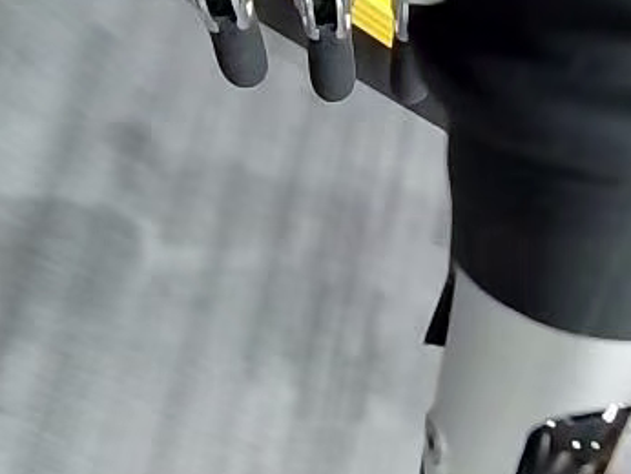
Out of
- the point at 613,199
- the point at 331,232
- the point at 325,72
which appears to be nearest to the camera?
the point at 613,199

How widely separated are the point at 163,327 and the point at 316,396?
221mm

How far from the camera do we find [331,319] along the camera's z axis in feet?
2.457

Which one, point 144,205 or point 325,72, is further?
point 144,205

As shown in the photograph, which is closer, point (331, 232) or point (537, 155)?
point (537, 155)

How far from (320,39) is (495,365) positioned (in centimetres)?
13.5

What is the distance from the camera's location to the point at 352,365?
2.501 ft

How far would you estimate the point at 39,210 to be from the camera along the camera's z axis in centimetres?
57.5

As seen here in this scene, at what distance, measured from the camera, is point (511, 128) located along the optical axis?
0.058 meters

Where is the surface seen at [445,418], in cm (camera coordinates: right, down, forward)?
(2.5, 3.5, 10.4)

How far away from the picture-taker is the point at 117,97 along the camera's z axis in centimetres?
61.6

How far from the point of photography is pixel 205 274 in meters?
0.661

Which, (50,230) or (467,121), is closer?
(467,121)

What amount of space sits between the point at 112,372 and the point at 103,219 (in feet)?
0.510

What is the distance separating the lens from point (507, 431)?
0.299 feet

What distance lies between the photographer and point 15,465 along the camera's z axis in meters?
0.552

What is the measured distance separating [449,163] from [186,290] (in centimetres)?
59.8

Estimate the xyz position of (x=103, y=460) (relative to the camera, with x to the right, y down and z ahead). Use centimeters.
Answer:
(-20.5, 21.9, 58.9)

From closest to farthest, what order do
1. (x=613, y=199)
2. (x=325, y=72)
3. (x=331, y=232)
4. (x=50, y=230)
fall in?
(x=613, y=199), (x=325, y=72), (x=50, y=230), (x=331, y=232)

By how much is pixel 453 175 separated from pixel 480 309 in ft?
0.069

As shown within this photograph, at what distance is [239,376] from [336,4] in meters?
0.569

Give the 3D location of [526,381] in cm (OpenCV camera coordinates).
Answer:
(3.2, 2.2, 8.1)

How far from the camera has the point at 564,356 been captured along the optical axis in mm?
75
